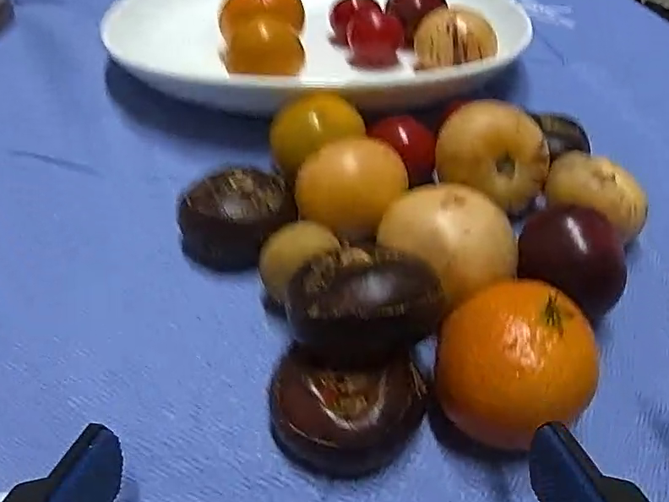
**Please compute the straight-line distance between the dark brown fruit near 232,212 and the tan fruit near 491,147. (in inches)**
3.8 inches

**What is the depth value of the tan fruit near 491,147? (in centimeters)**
17.9 centimeters

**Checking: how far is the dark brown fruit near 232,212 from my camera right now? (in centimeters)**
17.3 centimeters

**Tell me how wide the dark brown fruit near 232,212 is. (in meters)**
0.041 meters

